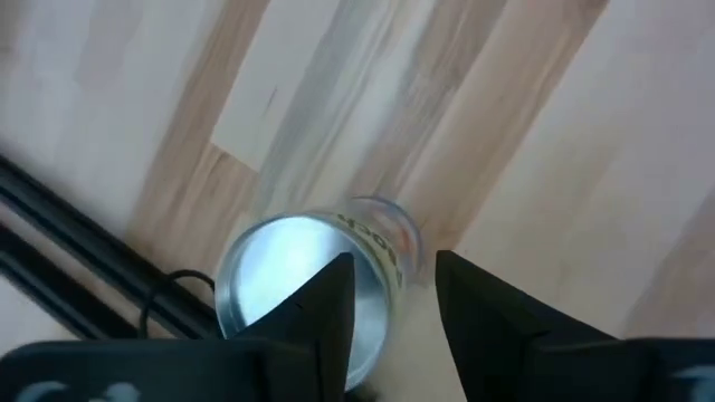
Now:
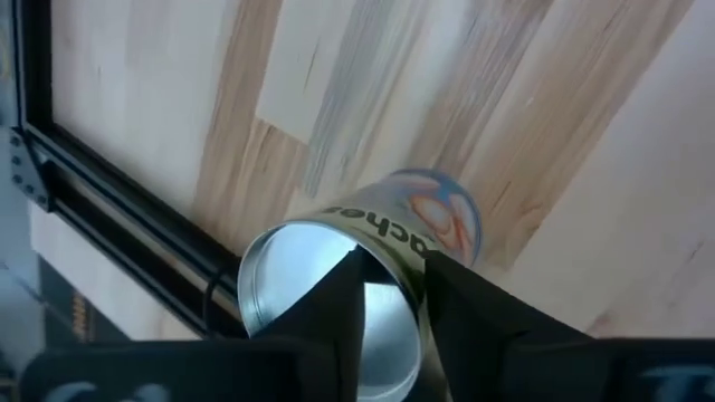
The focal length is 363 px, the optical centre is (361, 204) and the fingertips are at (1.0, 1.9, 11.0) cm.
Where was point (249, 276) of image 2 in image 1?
[226, 276]
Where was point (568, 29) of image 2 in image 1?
[475, 98]
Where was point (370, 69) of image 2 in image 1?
[322, 111]
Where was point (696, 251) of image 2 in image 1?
[568, 267]
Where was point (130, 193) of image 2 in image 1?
[55, 209]
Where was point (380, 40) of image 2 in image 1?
[332, 88]
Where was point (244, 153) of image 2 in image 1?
[192, 176]
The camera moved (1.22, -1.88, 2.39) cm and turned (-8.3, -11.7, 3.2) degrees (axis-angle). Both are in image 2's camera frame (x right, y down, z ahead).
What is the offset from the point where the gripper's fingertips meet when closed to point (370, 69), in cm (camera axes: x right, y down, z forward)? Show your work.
Match in image 1: (322, 111)
Lens distortion: small
With the camera's turn undone = (322, 111) rotated by (8.3, 11.7, -3.2) degrees = (389, 53)
Parallax in x = 389 - 370 = 19 px
Pixels from centre = 389 - 361 = 28 px
Depth = (focal length * move right - pixels from centre * move ahead) / parallax = (363 * 1.22 - 28 * 2.39) / 19 = (442.86 - 66.92) / 19 = 375.94 / 19 = 19.8 cm
Right of the camera = (x - centre x) * depth / focal length = (370 - 361) * 19.8 / 363 = 0.5 cm
Down from the camera = (y - centre y) * depth / focal length = (69 - 204) * 19.8 / 363 = -7.4 cm
From the fingertips = (right, down, depth) - fingertips = (0.5, -7.4, 19.8) - (1.0, 1.9, 11.0) = (-0.5, -9.3, 8.8) cm
Would closing now pinch that exact spot? no
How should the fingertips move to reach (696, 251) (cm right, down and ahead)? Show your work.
Match in image 1: (568, 267)
Lens distortion: small
With the camera's turn undone = (568, 267) rotated by (8.3, 11.7, -3.2) degrees = (679, 204)
Parallax in y = 204 - 251 = -47 px
Pixels from centre = 204 - 204 = 0 px
Depth = (focal length * move down - pixels from centre * move ahead) / parallax = (363 * (-1.88) - 0 * 2.39) / (-47) = (-682.44 - 0) / (-47) = -682.44 / (-47) = 14.5 cm
Right of the camera: about 13.6 cm
Down from the camera: about 1.9 cm
From the fingertips = (right, down, depth) - fingertips = (13.6, 1.9, 14.5) - (1.0, 1.9, 11.0) = (12.6, 0.0, 3.5) cm
Would closing now pinch that exact spot? no
